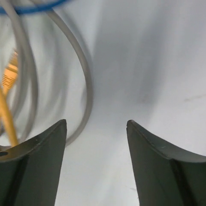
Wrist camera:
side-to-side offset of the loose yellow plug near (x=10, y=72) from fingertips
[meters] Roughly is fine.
Left 0.09 meters.
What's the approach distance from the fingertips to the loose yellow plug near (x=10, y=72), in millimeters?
62 millimeters.
